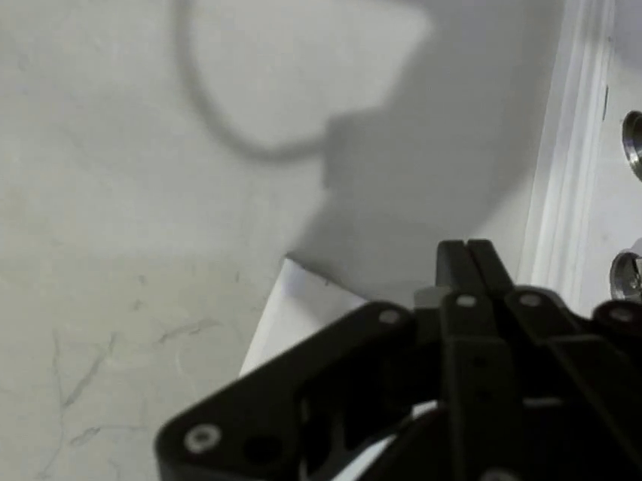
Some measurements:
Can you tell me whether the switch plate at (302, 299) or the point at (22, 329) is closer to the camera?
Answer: The point at (22, 329).
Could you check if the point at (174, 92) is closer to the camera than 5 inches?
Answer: No.
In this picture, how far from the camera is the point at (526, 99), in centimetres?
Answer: 38.9 centimetres.
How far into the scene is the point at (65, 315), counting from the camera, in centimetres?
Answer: 21.5 centimetres.
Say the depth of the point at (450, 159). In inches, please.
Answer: 13.2 inches.
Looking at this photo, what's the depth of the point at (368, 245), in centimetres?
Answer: 29.6 centimetres.
